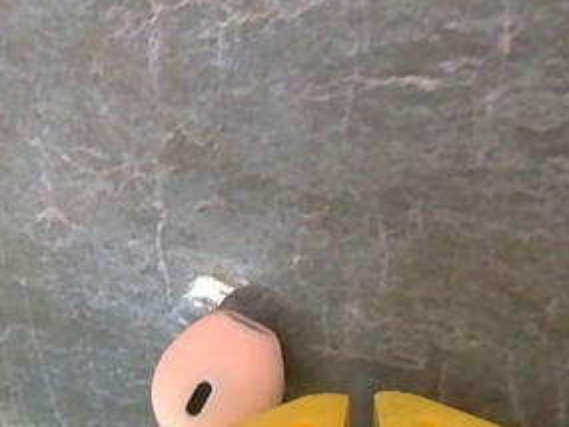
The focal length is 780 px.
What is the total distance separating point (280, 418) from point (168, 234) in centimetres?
3.1

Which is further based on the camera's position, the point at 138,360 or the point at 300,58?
the point at 138,360

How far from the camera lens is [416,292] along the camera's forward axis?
0.299ft

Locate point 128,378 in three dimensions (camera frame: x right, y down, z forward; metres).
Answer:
(-0.022, 0.023, 0.115)

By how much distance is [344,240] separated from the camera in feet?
0.306

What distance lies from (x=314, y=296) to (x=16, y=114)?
1.90 inches

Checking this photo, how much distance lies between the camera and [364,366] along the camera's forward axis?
3.83 inches

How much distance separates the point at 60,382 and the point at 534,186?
0.251ft

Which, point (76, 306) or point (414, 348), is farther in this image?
point (76, 306)

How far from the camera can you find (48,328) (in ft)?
0.390

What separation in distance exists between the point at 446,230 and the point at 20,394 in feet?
0.243

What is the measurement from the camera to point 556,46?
0.248 feet

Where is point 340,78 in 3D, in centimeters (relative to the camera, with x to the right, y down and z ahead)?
(0.6, -1.5, 8.7)

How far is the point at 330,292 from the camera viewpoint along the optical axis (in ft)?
0.316

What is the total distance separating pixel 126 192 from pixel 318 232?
27mm

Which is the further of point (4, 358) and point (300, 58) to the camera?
point (4, 358)

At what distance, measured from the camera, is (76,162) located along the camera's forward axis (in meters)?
0.107

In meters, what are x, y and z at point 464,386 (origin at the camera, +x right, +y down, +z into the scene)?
(0.021, 0.020, 0.092)

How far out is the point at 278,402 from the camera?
9.9 cm

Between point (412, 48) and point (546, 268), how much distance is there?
0.028m

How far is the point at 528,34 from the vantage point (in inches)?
3.01
